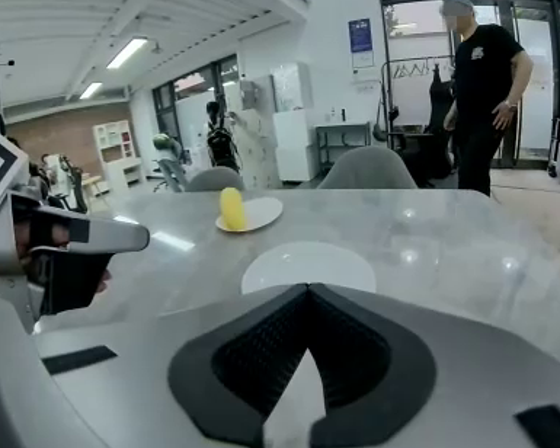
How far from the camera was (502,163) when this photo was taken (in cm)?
208.0

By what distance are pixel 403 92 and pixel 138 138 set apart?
625.6cm

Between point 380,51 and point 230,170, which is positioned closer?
point 230,170

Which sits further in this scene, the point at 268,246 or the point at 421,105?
the point at 421,105

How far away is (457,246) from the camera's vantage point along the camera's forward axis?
11.08 inches

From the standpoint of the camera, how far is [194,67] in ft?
12.116

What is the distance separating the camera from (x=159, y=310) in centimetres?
29.0

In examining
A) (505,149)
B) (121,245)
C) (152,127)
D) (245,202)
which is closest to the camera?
(121,245)

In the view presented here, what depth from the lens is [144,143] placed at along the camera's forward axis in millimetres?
5162

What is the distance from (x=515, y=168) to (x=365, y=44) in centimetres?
278.9

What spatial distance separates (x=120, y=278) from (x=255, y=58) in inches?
148.29

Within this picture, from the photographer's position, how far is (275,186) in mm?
3440

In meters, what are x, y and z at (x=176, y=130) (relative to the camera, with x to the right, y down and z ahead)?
(-2.591, -2.180, 4.872)

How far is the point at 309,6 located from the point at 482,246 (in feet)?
11.832

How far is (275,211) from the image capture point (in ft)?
1.585

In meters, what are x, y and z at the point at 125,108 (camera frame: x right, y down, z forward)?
(-4.174, -2.789, 4.733)

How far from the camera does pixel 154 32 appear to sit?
7.765ft

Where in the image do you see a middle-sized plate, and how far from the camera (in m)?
(307,265), 0.319 m
